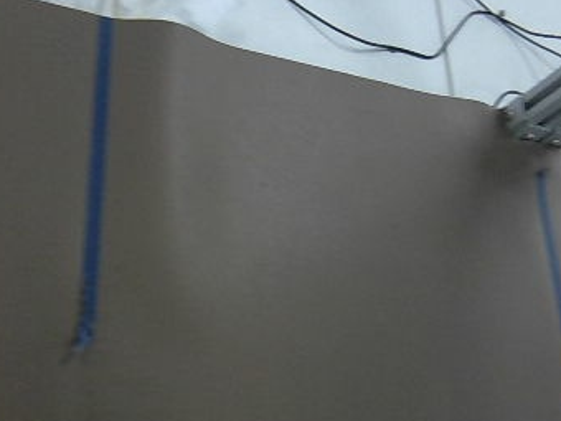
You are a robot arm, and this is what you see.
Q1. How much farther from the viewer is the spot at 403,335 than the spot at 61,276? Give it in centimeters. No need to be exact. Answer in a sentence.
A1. The front-to-back separation from the spot at 61,276 back to the spot at 403,335 is 10 cm.

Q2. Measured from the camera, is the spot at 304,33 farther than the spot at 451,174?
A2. yes

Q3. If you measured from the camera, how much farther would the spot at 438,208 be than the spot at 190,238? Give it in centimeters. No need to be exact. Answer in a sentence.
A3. The camera's distance to the spot at 438,208 is greater than its distance to the spot at 190,238 by 11 cm.

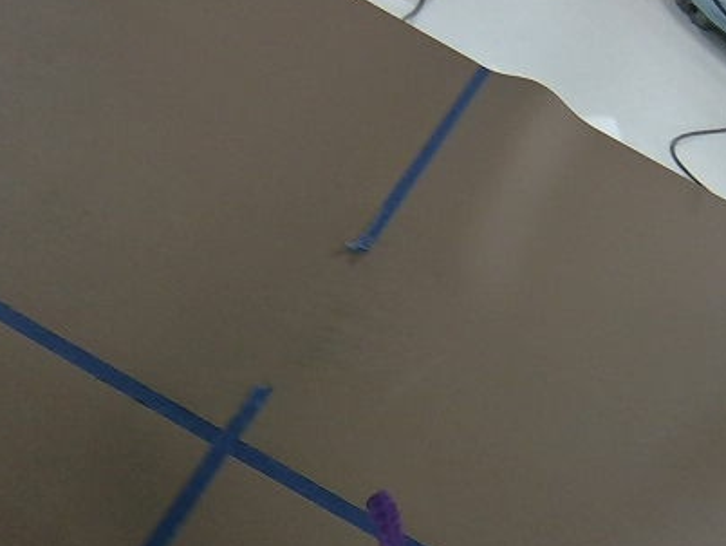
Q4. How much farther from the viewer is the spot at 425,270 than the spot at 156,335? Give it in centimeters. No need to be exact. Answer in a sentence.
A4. The front-to-back separation from the spot at 156,335 back to the spot at 425,270 is 8 cm.

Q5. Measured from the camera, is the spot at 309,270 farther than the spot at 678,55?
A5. no

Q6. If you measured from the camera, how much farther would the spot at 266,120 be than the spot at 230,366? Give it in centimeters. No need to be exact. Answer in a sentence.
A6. The camera's distance to the spot at 266,120 is greater than its distance to the spot at 230,366 by 13 cm.

